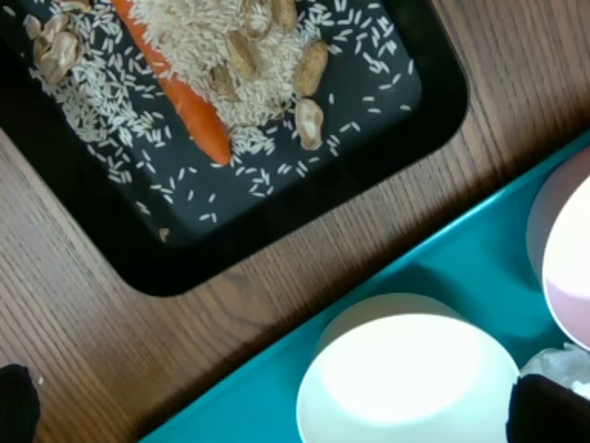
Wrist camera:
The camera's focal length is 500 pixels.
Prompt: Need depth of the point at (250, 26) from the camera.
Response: The distance from the camera to the point at (250, 26) is 22.4 cm.

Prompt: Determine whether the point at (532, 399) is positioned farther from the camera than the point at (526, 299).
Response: nope

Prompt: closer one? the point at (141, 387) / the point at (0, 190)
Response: Depth-wise, of the point at (141, 387) and the point at (0, 190), the nearer is the point at (0, 190).

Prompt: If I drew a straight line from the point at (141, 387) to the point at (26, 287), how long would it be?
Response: A string stretched from the point at (141, 387) to the point at (26, 287) would measure 9.6 cm.

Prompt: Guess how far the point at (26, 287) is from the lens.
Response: In this image, the depth of the point at (26, 287) is roughly 29.2 cm.

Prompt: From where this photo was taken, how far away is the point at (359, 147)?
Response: The camera sees the point at (359, 147) at a depth of 26.2 cm.

